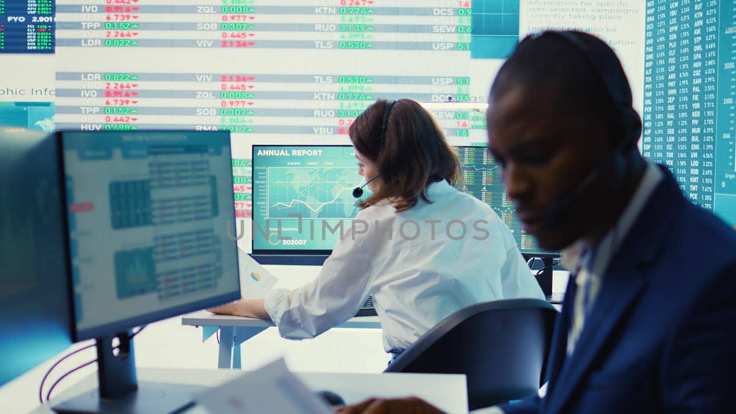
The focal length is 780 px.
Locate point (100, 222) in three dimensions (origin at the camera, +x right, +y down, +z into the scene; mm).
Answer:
(-412, 23, 1197)

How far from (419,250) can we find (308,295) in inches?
13.9

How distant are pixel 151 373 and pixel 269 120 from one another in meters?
2.18

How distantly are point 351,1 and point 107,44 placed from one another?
3.70 feet

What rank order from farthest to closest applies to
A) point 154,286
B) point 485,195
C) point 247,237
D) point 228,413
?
point 247,237, point 485,195, point 154,286, point 228,413

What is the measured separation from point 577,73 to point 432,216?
123 centimetres

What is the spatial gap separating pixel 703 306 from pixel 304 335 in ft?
5.05

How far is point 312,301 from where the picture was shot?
2.17 m

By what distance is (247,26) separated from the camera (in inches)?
140

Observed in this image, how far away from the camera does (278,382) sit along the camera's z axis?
86 cm

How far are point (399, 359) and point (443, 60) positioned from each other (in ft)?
6.81

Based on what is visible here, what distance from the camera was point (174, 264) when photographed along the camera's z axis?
1323 millimetres

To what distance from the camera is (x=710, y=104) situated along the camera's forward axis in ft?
10.6

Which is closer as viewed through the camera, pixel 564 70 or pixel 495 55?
pixel 564 70

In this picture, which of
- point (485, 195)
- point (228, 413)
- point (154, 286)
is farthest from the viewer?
point (485, 195)

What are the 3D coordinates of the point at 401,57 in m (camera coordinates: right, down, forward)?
(0.15, -0.67, 3.51)

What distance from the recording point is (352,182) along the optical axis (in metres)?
2.96

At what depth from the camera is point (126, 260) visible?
124 cm

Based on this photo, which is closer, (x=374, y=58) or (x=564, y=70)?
(x=564, y=70)

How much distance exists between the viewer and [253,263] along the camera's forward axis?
276cm

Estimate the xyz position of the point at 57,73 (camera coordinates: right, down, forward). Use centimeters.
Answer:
(-142, -61, 357)

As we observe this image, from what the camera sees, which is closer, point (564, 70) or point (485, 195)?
point (564, 70)

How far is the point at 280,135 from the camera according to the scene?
11.7 ft
